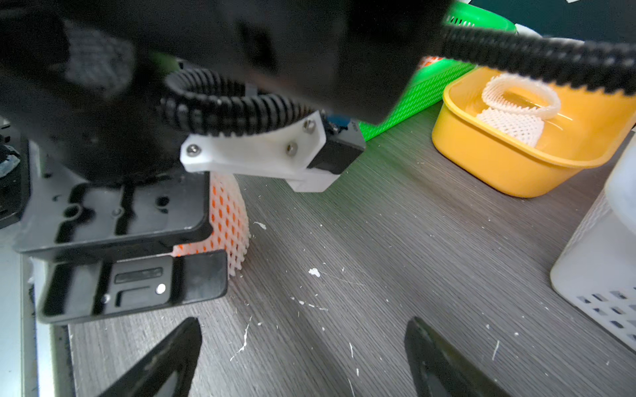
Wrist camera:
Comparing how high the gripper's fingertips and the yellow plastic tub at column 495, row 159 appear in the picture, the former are lower.
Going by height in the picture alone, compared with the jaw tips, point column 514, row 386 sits lower.
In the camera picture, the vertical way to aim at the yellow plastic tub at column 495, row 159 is up.
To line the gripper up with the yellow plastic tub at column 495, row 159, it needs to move 20.5 centimetres to the right.
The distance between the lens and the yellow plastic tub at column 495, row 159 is 24.2 centimetres.
